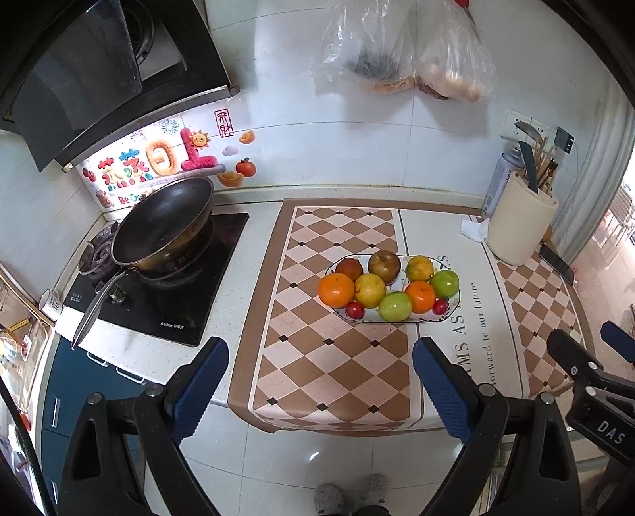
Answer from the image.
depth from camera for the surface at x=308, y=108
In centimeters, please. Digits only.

48.8

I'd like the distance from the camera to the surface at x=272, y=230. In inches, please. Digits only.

24.6

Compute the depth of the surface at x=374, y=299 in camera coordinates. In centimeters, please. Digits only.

41.5

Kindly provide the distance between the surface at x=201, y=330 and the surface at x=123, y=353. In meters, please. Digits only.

0.242

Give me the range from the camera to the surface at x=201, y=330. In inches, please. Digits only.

17.8

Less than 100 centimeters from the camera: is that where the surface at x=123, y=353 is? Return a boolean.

true

